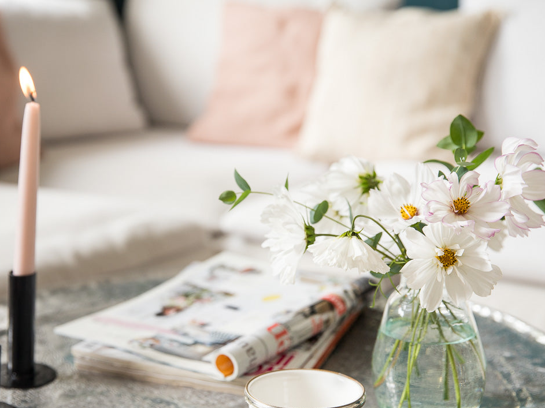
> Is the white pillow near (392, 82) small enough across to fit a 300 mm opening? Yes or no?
no
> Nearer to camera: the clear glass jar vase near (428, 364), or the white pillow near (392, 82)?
the clear glass jar vase
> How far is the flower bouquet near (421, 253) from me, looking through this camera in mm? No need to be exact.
around 951 mm
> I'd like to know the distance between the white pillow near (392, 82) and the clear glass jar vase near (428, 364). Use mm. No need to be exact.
around 1217 mm
